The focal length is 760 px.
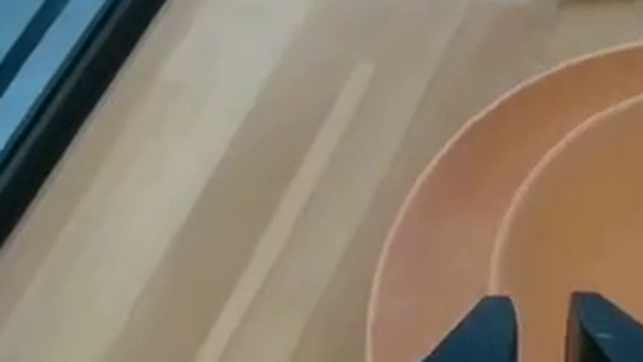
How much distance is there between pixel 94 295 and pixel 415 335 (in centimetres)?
17.2

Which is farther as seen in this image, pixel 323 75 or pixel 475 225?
pixel 323 75

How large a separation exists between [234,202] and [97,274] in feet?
0.256

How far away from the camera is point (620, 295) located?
289mm

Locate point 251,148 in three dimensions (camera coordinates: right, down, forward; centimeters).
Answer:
(-3.4, -1.7, 40.6)

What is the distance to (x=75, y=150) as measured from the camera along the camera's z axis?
17.78 inches

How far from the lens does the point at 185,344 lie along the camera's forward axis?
0.364m

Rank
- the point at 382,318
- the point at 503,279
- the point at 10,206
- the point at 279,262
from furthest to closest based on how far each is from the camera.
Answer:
the point at 10,206, the point at 279,262, the point at 382,318, the point at 503,279

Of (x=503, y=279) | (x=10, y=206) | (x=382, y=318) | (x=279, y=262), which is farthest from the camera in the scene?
(x=10, y=206)

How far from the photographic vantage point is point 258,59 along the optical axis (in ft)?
1.429

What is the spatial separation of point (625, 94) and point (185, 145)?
229 millimetres

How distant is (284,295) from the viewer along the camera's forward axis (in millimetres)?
357

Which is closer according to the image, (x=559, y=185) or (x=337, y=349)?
(x=559, y=185)

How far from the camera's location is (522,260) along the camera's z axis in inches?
9.77

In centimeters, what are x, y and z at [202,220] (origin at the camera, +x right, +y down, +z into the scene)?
(-5.7, 2.0, 39.6)

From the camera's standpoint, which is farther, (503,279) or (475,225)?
(475,225)

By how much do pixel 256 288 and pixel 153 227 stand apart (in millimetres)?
72

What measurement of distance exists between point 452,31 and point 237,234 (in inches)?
5.99

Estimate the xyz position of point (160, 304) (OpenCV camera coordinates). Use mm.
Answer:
(-75, 60, 380)

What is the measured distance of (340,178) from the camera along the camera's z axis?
377 millimetres

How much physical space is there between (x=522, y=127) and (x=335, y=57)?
12.3 centimetres

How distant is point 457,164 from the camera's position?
0.329m

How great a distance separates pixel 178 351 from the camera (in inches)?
14.31
